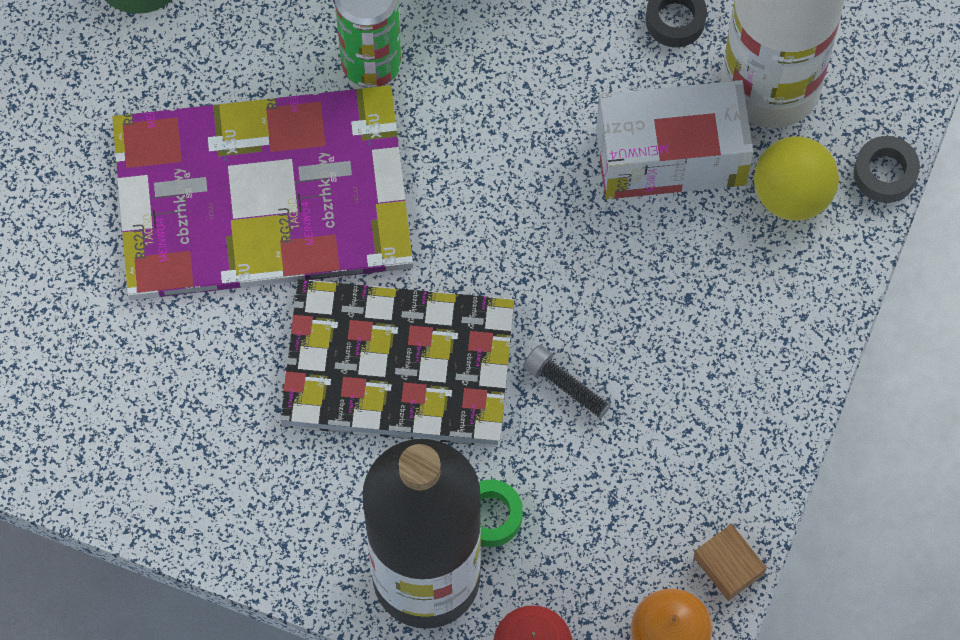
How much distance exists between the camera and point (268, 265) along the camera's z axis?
2.535 metres

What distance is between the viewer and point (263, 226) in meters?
2.547

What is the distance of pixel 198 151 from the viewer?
257.1cm

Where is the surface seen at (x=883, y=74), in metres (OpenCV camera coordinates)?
(0.350, -0.213, 2.610)

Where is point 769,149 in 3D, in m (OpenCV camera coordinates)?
(0.243, -0.143, 2.527)

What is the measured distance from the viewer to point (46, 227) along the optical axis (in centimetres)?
256.1

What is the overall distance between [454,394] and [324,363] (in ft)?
0.365

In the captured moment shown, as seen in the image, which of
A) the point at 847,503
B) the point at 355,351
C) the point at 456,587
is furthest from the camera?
the point at 847,503

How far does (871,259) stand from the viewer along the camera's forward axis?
255.2 centimetres

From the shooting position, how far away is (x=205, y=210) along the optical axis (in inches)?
100.48

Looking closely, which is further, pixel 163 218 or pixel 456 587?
pixel 163 218

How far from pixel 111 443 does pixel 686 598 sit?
495 mm

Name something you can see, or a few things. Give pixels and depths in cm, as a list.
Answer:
- bottle [423,532]: 221.0 cm
- book [261,192]: 255.8 cm

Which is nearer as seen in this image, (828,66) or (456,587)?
(456,587)

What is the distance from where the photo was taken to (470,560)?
7.606ft

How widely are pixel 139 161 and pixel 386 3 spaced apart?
26.1 cm

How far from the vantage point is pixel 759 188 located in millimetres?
2527

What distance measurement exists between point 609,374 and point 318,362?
0.797 feet
